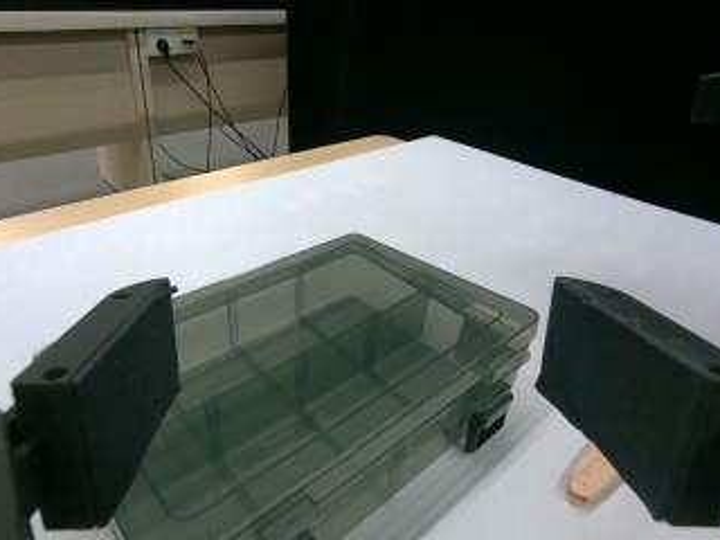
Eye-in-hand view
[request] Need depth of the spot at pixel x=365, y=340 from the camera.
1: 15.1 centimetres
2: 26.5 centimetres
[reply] 2
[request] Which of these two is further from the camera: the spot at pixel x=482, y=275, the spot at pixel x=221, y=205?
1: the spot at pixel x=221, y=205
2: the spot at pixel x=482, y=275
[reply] 1
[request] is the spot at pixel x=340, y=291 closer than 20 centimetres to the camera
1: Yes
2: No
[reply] 2
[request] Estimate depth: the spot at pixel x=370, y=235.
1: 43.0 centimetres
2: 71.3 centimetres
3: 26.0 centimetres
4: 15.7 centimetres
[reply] 1
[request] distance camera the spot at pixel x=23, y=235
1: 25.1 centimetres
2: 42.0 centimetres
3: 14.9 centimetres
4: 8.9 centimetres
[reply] 2
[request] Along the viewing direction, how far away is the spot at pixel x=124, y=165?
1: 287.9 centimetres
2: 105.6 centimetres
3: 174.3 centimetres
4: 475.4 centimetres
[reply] 3
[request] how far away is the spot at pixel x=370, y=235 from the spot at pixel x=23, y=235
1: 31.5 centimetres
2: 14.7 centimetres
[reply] 1
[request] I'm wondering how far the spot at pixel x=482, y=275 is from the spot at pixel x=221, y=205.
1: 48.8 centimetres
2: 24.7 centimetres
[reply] 2
